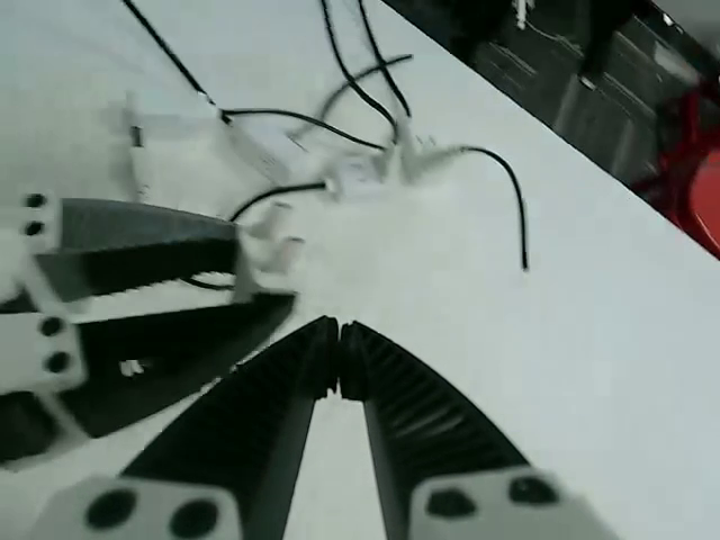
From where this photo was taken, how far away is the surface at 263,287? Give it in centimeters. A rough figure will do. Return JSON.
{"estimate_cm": 15}
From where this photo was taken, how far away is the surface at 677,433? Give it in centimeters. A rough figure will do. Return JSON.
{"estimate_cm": 42}
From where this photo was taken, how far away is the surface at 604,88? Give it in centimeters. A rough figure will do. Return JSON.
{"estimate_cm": 172}
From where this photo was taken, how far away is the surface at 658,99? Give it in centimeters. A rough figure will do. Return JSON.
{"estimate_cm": 180}
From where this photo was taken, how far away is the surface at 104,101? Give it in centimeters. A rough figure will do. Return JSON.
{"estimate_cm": 35}
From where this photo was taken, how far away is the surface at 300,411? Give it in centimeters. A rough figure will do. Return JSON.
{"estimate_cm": 10}
